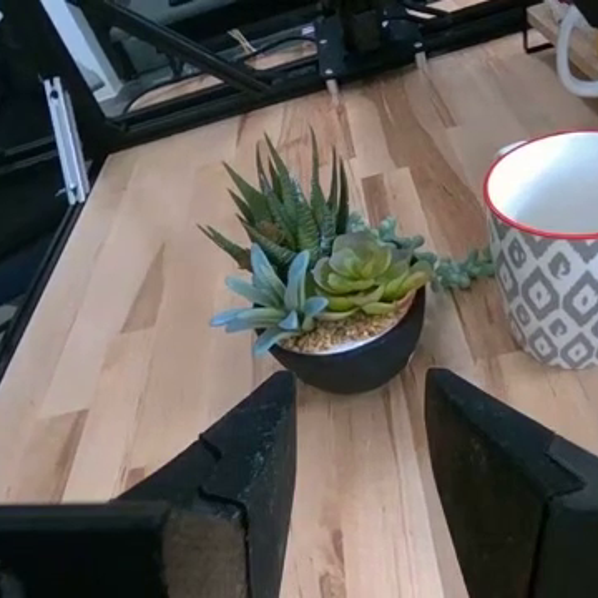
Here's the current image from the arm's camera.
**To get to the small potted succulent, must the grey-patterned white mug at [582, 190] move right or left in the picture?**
left

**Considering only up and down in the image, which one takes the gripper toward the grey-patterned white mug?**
up

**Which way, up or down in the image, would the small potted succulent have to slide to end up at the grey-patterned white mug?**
up

